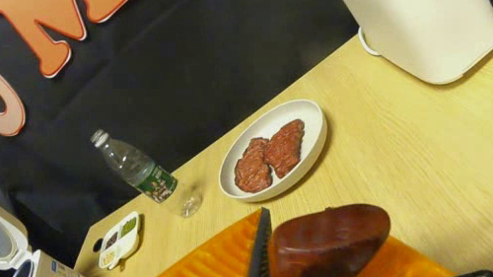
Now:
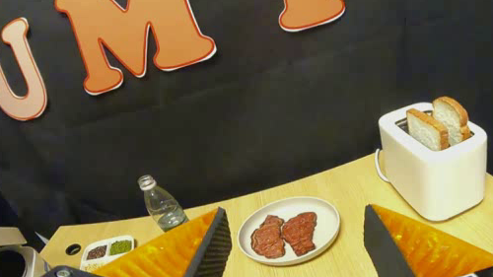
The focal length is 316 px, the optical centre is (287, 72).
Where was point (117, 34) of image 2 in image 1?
[48, 8]
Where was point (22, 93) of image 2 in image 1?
[2, 107]
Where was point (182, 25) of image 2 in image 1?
out of view
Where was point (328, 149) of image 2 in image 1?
[309, 49]
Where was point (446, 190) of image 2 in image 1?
[437, 30]
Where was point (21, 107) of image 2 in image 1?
[8, 122]
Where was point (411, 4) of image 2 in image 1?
out of view
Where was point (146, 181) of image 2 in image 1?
[97, 136]
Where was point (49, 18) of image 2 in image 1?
out of view
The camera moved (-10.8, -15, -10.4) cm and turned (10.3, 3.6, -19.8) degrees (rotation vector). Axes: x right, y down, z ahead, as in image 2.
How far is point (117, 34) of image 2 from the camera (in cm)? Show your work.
In image 1: (48, 8)
Lens distortion: too large to triangulate
Estimated depth ≈ 67.9 cm
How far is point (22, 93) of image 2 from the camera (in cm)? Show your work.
In image 1: (2, 107)
Lens distortion: too large to triangulate
Estimated depth ≈ 69.0 cm
